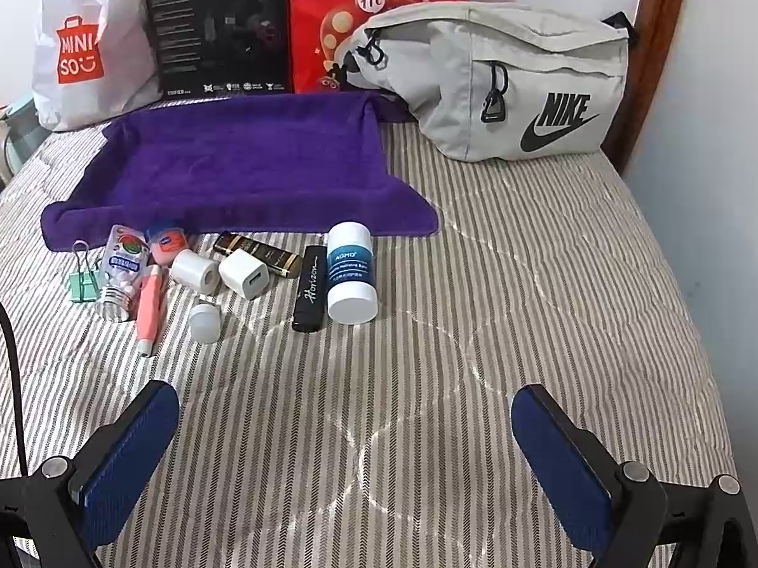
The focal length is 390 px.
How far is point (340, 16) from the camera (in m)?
0.417
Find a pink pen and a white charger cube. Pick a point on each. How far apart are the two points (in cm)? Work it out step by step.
Pink pen: at (152, 274), depth ≈ 30.6 cm
White charger cube: at (244, 274), depth ≈ 29.1 cm
Difference in the image plane ≈ 8.8 cm
Depth difference = 30.6 - 29.1 = 1.5 cm
Total distance = √(difference in the image plane² + depth difference²) = √(8.8² + 1.5²) = 8.9 cm
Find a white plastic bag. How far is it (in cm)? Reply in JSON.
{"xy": [92, 50], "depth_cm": 39.2}
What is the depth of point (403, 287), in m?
0.315
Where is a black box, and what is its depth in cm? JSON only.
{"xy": [216, 4], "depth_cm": 42.0}
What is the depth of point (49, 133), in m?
0.524
